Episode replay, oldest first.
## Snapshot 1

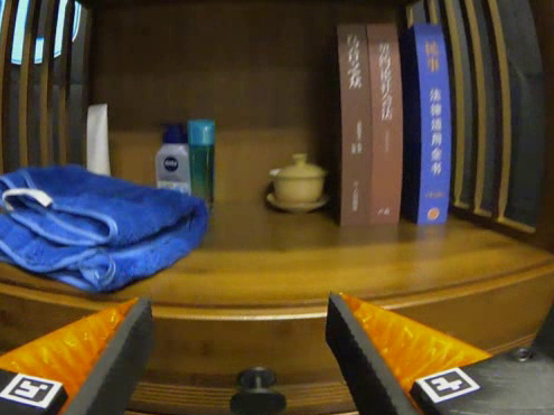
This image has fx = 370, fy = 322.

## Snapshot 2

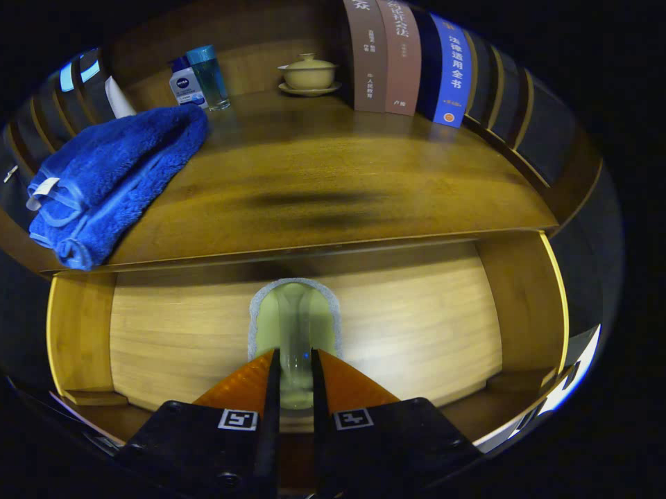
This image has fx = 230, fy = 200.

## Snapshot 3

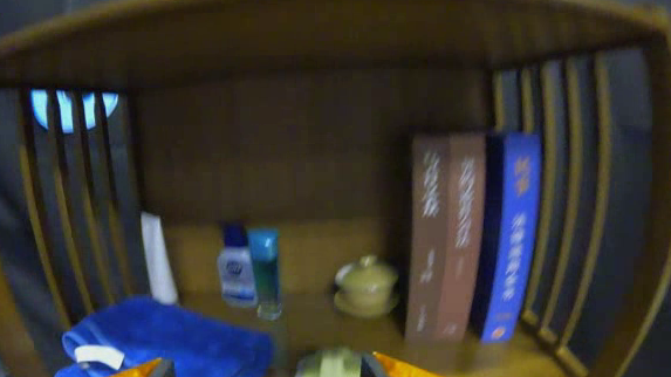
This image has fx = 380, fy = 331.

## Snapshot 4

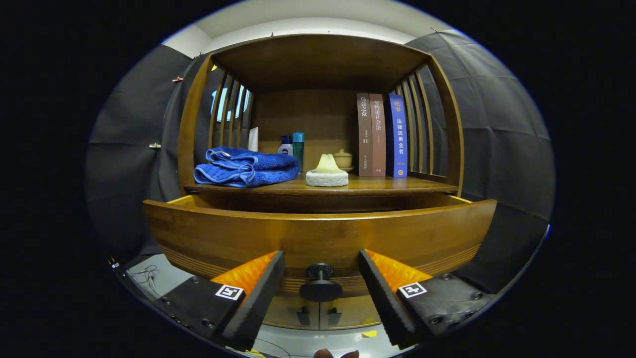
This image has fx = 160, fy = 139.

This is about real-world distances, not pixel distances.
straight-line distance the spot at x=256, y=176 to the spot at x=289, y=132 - 36.8 centimetres
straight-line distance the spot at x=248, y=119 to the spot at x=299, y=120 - 19.0 centimetres
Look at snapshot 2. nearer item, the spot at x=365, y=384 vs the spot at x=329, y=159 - the spot at x=365, y=384
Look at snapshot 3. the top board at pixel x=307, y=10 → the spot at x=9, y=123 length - 101.1 centimetres
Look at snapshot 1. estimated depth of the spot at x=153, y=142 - 53.6 centimetres
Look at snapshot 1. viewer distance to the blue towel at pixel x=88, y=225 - 26.1 centimetres
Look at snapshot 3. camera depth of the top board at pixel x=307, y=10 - 21.7 centimetres
